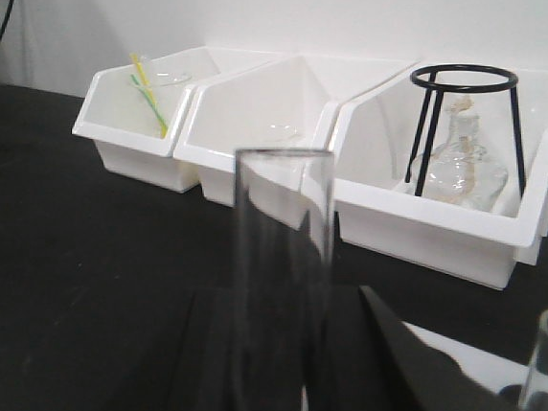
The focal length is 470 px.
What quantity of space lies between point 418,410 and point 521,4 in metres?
0.490

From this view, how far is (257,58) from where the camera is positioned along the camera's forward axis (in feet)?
2.051

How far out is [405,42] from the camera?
522mm

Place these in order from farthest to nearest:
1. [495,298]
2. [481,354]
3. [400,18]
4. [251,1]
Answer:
1. [251,1]
2. [400,18]
3. [495,298]
4. [481,354]

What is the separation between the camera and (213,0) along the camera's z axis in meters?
0.644

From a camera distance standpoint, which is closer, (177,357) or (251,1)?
(177,357)

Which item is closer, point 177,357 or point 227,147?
point 177,357

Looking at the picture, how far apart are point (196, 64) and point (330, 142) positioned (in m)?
0.337

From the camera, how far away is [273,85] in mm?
548

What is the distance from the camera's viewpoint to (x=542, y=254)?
386 mm

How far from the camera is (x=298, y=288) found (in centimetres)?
9.3

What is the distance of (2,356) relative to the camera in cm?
31.2

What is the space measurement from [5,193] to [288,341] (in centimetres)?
54.6

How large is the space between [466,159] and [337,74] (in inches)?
8.61

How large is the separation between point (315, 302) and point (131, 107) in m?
0.532

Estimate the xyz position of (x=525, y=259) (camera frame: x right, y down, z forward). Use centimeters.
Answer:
(19.2, 4.1, 36.5)

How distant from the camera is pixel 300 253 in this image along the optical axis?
3.69 inches

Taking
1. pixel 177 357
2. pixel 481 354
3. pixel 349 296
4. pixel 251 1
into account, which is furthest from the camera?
pixel 251 1

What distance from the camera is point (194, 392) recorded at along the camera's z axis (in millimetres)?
73

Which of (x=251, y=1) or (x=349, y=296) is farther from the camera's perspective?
(x=251, y=1)

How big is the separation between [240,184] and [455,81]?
38.3 centimetres

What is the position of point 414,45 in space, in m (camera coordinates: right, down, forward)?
(0.154, -0.176, 0.518)

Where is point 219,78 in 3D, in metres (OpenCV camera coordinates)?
(-0.056, -0.132, 0.489)
